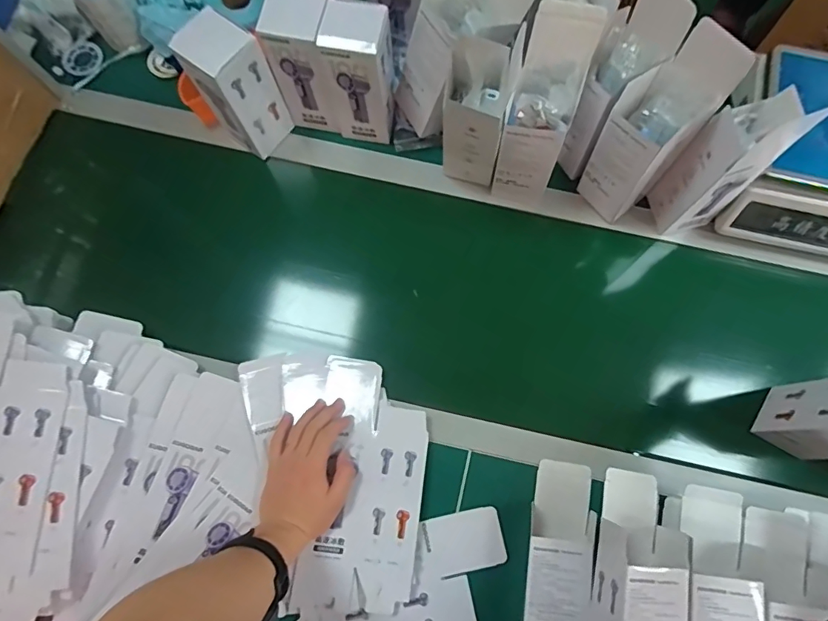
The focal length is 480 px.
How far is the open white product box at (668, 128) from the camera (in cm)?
57.9
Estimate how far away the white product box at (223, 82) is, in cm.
62.4
